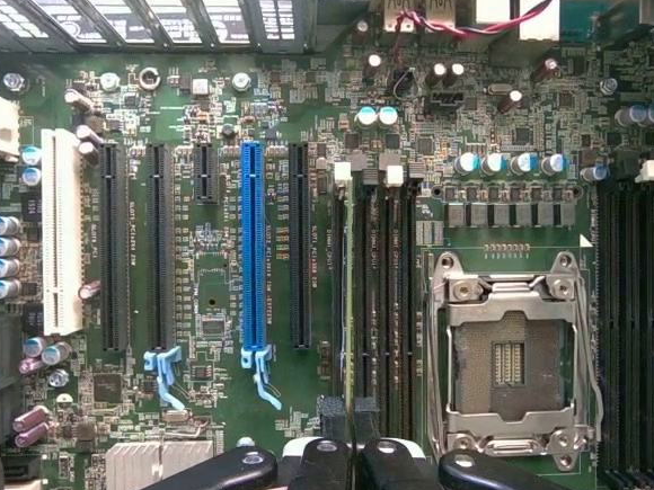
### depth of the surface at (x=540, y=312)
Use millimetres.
The surface at (x=540, y=312) sits about 200 mm away.

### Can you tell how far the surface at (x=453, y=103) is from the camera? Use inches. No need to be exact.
Estimated at 8 in.

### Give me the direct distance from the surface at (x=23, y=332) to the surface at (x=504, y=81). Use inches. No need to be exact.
They're about 10 in apart.

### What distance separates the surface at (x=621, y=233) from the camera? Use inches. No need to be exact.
Roughly 8 in from the viewpoint.

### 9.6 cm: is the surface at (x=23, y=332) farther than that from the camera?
Yes.

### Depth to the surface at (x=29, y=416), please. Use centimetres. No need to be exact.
Close to 19 cm.

